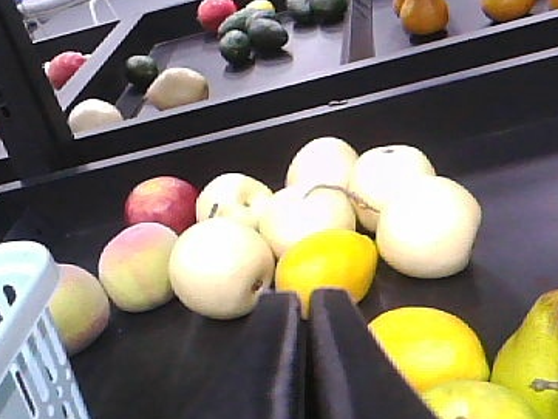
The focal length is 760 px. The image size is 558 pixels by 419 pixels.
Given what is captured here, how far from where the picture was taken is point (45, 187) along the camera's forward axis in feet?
2.844

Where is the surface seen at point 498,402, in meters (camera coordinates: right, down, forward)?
(0.109, 0.096, 0.389)

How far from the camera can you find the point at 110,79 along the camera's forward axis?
4.206 ft

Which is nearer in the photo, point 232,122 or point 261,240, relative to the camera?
point 261,240

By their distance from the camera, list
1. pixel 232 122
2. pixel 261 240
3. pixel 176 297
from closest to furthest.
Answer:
1. pixel 261 240
2. pixel 176 297
3. pixel 232 122

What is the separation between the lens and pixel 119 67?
4.419 feet

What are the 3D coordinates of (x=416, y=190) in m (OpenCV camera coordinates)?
(0.107, -0.014, 0.594)

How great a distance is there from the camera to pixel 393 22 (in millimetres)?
1280

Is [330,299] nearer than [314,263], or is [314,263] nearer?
[330,299]

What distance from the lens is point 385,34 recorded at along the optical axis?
4.042ft

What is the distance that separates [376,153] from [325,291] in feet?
1.894

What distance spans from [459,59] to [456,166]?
7.14 inches

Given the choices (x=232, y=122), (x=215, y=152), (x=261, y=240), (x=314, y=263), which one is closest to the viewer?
(x=314, y=263)

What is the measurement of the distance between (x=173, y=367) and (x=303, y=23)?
0.974m

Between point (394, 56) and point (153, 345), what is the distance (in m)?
0.458

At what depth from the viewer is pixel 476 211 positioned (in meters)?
0.591

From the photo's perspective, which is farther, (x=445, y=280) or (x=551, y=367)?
(x=445, y=280)

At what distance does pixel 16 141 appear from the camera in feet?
2.887

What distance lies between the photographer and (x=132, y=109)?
1238 mm

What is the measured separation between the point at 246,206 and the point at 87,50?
1043 millimetres

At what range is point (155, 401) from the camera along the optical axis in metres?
0.581

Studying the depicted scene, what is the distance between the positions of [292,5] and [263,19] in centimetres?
14.5

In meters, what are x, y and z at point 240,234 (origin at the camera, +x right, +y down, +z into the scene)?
(-0.032, 0.020, 0.627)
